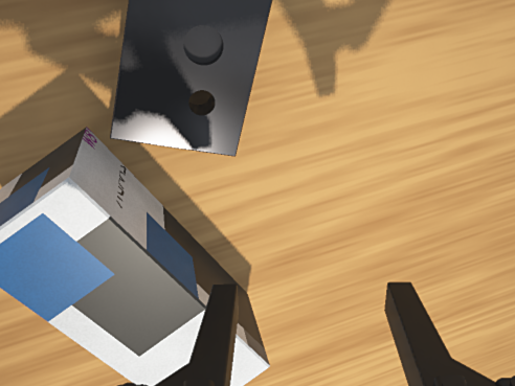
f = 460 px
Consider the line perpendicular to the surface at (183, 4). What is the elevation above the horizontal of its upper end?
Roughly 90 degrees
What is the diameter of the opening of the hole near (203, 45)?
Roughly 1.5 cm
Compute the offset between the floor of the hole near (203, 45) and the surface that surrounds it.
Roughly 0.5 cm
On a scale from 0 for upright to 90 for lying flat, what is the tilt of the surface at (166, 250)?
Roughly 0 degrees
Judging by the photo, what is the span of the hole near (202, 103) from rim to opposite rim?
Roughly 1.0 cm
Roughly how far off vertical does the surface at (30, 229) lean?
Roughly 90 degrees
